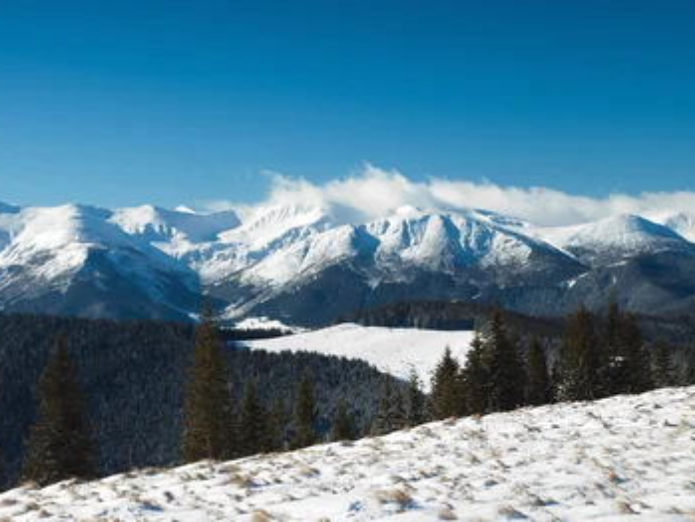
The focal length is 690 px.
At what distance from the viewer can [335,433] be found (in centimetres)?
6859

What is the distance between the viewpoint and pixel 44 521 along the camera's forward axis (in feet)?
39.0

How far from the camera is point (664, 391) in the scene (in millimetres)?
25490

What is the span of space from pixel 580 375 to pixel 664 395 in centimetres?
3663

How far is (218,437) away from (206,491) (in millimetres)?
42420

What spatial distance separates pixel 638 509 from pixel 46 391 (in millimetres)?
45471

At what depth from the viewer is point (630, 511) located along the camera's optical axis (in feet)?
32.0

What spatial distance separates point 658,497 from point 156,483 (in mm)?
10160

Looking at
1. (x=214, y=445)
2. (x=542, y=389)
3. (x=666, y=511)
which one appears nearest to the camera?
(x=666, y=511)

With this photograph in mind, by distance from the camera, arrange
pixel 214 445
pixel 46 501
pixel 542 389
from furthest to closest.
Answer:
pixel 542 389, pixel 214 445, pixel 46 501

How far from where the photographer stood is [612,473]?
12659 millimetres

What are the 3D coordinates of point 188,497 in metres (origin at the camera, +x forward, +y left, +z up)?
(13.24, 2.88, -4.36)

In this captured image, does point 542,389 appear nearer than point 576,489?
No

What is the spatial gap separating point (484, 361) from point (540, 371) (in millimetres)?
9987

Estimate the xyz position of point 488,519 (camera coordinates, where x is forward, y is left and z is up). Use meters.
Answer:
(9.82, -2.06, -3.75)

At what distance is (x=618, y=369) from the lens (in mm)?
59175

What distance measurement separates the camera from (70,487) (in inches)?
618

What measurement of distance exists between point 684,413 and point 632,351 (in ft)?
146

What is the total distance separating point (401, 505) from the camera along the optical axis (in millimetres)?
11113

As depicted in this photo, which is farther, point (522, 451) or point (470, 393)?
point (470, 393)

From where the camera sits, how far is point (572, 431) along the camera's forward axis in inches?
730

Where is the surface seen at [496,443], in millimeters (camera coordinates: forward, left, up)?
(17701, -3920, -4791)

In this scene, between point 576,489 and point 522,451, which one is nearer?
point 576,489
